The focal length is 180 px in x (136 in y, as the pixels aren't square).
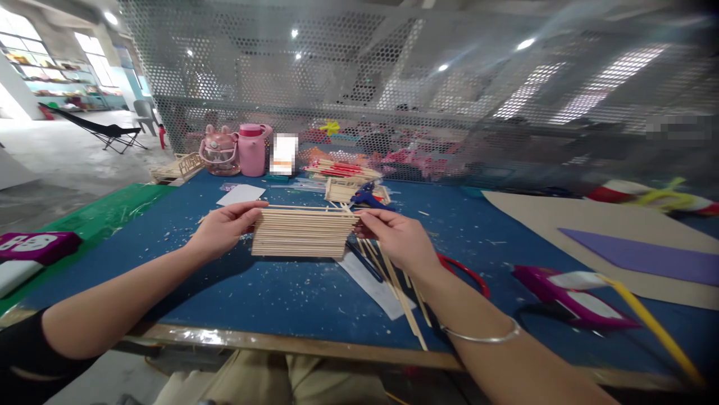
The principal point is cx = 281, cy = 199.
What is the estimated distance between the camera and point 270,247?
281 mm

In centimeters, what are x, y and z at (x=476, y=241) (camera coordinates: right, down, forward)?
(41.7, 12.0, 38.3)

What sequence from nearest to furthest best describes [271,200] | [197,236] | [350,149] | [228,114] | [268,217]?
[197,236] → [268,217] → [271,200] → [228,114] → [350,149]

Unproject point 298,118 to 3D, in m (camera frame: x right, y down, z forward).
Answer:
(0.048, -0.317, 0.527)

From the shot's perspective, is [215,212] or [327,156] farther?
[327,156]

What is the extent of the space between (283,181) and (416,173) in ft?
1.57

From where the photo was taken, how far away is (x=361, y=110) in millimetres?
504

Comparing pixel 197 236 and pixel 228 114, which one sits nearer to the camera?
pixel 197 236

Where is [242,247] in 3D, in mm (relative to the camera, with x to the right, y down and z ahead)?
(-71, 115, 322)

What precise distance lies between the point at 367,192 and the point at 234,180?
39.4 centimetres

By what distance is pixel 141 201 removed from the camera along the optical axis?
0.45m

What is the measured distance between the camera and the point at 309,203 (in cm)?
47.5

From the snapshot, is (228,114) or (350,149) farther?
(350,149)

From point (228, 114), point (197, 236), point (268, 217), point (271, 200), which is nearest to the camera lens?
point (197, 236)

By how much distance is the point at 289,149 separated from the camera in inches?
22.58

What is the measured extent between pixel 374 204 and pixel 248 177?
393 mm

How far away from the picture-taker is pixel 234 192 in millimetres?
497

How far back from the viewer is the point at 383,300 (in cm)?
25.0

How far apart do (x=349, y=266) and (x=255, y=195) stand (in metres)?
0.31

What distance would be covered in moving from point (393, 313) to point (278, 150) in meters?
0.57

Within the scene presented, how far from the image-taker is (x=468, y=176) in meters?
0.64

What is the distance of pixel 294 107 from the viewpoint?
1.663 feet

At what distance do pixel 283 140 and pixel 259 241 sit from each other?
1.497ft
